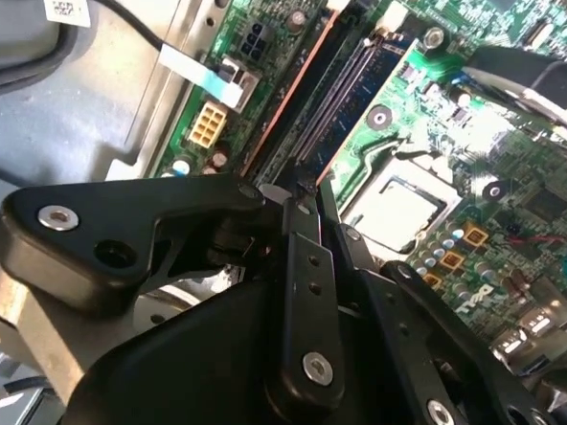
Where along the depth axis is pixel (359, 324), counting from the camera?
~88 millimeters
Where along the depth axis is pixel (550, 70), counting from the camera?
~102 millimeters
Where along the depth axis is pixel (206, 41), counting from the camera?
~169 millimeters
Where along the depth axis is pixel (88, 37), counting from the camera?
~175 millimeters
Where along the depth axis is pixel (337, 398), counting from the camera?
~61 millimeters
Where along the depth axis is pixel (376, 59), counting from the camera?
~150 millimeters
